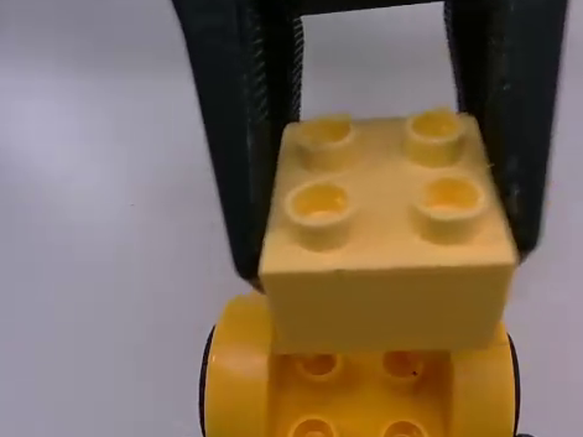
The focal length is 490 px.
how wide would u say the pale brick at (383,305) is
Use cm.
Approx. 3.3cm.

